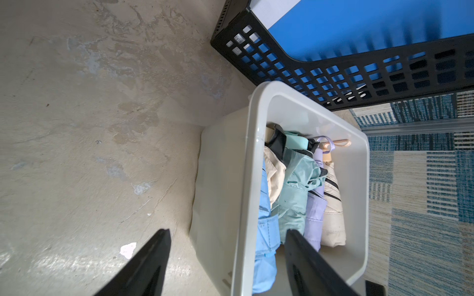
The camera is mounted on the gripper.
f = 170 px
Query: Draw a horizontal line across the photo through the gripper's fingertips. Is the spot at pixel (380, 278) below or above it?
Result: The spot at pixel (380, 278) appears below the gripper's fingertips in the photo.
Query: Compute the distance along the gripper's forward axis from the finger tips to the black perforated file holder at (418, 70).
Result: I'd say 16.6 cm.
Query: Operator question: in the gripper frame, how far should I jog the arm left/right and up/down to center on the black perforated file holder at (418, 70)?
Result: Move 24.4 cm right and 7.1 cm up.
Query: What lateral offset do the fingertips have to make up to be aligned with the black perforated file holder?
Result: Best guess: 24.4 cm right.
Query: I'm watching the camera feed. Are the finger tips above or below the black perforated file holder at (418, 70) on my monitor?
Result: The finger tips appear below the black perforated file holder at (418, 70) in the picture.
